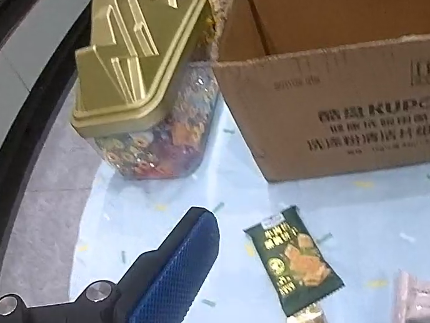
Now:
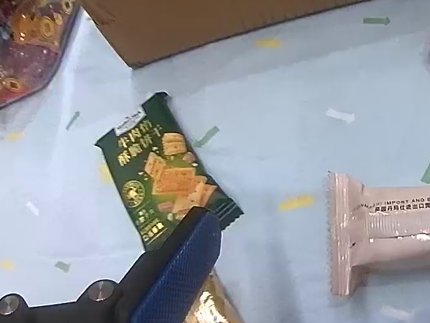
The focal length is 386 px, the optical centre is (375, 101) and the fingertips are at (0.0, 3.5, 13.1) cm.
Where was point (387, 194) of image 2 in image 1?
[429, 284]
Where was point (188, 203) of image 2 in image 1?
[313, 277]
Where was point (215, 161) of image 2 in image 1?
[329, 254]
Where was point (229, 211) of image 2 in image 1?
[337, 284]
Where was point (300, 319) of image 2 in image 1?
out of view
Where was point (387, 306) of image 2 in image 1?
out of view
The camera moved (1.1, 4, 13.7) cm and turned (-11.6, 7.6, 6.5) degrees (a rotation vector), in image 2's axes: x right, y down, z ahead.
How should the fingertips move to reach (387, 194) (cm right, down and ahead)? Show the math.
In image 1: (429, 284)
Lens distortion: too large to triangulate
Estimated depth ≈ 14.4 cm
Right of the camera = (x − centre x) × depth ÷ focal length = (387 − 375) × 14.4 ÷ 386 = 0.4 cm
Down from the camera = (y − centre y) × depth ÷ focal length = (194 − 101) × 14.4 ÷ 386 = 3.5 cm
From the fingertips = (right, down, depth) − fingertips = (0.4, 3.5, 14.4) − (0.0, 3.5, 13.1) = (0.4, 0.0, 1.3) cm
Between the fingers? maybe
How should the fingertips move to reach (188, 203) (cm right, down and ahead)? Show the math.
In image 1: (313, 277)
Lens distortion: too large to triangulate
Estimated depth ≈ 15.6 cm
Right of the camera ≈ -8.5 cm
Down from the camera ≈ 4.6 cm
From the fingertips = (right, down, depth) − fingertips = (-8.5, 4.6, 15.6) − (0.0, 3.5, 13.1) = (-8.5, 1.1, 2.5) cm
Between the fingers? no
